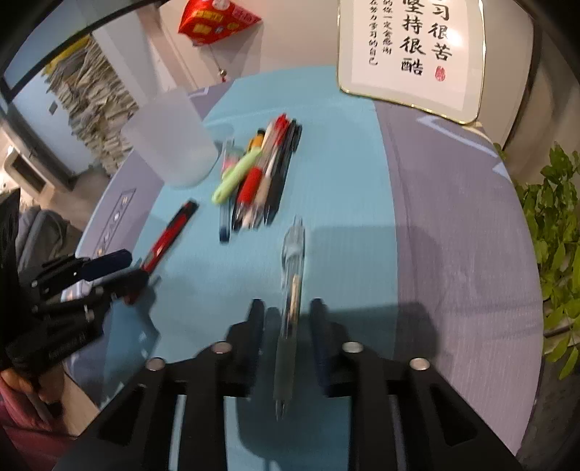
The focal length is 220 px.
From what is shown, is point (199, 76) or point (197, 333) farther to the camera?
point (199, 76)

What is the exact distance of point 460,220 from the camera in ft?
0.458

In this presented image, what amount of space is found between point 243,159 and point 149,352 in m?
0.190

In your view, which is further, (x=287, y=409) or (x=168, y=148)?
(x=168, y=148)

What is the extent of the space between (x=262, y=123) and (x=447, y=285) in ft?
0.858

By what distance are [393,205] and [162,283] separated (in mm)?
205

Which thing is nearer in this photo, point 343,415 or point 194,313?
point 343,415

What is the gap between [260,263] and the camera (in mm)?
163

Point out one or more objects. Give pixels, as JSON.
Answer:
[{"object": "clear pen", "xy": [293, 275]}, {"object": "green plant", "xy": [555, 224]}]

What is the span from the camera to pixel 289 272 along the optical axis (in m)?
0.148

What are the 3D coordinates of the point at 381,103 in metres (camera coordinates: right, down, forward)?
(0.118, -0.184, 0.223)

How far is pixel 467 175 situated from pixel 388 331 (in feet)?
0.544

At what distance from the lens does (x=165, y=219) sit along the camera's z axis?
0.694 ft

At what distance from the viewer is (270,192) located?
0.594 feet

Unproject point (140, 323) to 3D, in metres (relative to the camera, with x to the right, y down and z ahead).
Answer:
(-0.134, 0.069, 0.161)

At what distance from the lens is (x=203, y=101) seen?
34.5 cm

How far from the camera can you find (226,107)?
11.76 inches

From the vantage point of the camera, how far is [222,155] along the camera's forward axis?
237 millimetres
